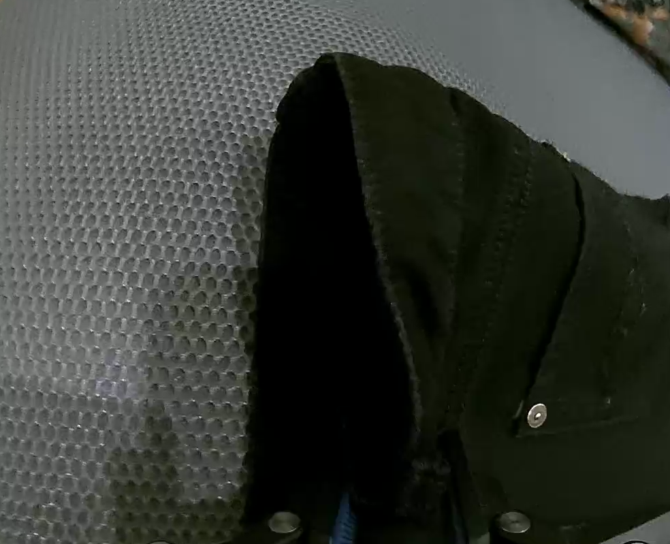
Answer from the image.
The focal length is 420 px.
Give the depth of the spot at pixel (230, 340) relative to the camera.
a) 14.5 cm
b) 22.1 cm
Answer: a)
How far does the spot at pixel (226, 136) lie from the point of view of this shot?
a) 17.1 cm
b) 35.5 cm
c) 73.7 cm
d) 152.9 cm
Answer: a)
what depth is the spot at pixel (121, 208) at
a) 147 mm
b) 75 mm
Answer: a)
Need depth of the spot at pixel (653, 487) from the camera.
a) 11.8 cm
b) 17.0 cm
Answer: b)
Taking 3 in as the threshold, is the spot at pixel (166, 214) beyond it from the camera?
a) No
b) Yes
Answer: b)
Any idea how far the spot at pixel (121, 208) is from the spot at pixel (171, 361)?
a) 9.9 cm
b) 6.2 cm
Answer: b)
